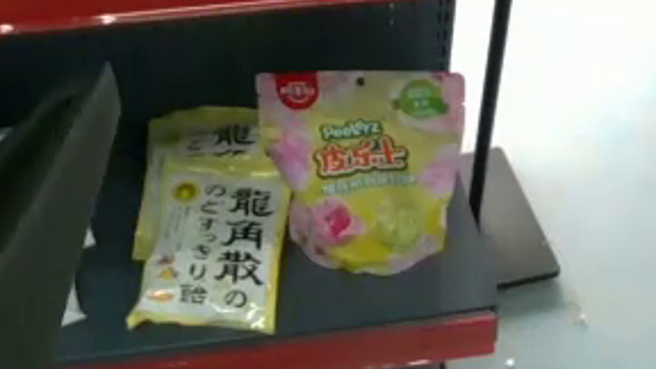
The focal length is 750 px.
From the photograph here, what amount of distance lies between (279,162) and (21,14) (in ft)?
1.04

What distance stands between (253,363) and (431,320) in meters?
0.16

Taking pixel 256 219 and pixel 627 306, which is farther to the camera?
pixel 627 306

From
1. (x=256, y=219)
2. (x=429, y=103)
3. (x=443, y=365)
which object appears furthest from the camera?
(x=443, y=365)

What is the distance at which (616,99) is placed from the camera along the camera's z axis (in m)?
1.58

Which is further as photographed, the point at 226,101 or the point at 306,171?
the point at 226,101

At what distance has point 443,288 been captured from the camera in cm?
71.5

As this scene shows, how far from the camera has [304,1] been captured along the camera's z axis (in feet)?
1.22

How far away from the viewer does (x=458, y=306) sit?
0.70 meters

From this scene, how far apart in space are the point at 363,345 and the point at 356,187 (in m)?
0.15

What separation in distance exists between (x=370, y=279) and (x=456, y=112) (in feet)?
0.65

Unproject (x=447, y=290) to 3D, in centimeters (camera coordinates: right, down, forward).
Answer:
(11.3, 9.8, 71.3)

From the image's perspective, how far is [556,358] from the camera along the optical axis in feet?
3.99

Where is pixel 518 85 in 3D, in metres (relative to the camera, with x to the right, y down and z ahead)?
(0.416, -0.216, 1.614)

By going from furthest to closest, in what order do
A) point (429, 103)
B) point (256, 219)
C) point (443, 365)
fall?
1. point (443, 365)
2. point (256, 219)
3. point (429, 103)

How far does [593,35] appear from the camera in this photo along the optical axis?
1708 mm

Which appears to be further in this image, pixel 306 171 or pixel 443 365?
pixel 443 365

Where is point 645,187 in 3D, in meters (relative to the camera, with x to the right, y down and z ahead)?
(0.607, 0.006, 1.425)

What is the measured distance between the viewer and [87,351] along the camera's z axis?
67.8 cm

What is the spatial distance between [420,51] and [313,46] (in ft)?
0.39

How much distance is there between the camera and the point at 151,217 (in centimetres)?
75.2

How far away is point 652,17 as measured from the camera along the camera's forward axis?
173.3 centimetres

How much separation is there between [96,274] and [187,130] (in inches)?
7.14
